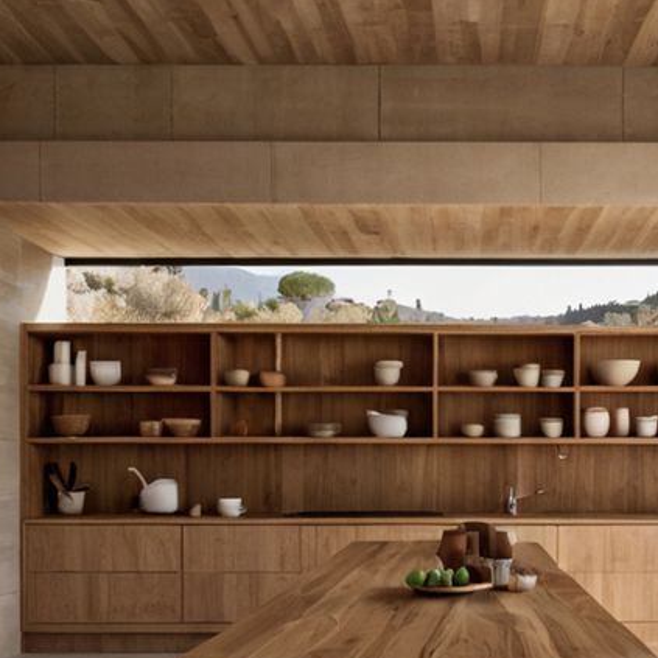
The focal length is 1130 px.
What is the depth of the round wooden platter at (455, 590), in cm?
369.5
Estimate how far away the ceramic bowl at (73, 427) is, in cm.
743.0
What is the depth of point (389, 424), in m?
7.45
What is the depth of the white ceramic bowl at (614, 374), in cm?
737.5
